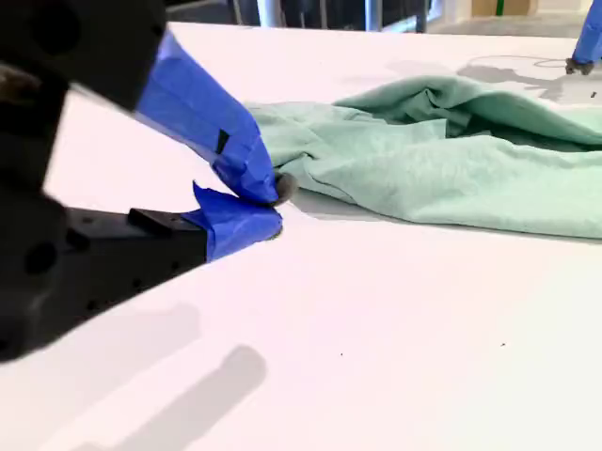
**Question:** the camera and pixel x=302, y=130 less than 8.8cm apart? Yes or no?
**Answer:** no

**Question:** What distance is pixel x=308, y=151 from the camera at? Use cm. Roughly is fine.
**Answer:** about 18cm

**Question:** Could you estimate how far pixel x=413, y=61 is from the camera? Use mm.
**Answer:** about 337mm

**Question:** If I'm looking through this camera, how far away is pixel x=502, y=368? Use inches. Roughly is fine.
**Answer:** about 4in

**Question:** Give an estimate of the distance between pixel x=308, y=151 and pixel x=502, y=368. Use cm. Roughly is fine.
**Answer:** about 12cm

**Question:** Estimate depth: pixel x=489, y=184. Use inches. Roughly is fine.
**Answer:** about 6in

